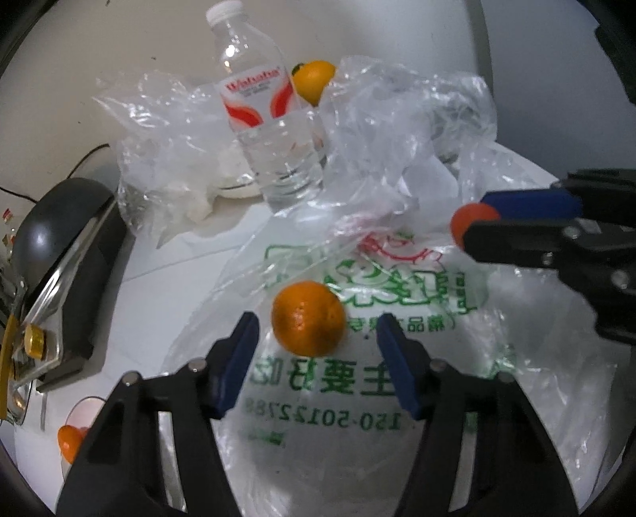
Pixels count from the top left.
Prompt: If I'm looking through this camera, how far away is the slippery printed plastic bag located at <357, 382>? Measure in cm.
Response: ~12.9 cm

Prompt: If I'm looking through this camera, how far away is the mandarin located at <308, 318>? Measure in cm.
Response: ~12.5 cm

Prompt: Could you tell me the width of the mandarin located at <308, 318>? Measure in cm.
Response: ~4.3 cm

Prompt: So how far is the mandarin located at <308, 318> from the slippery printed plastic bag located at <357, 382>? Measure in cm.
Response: ~5.0 cm

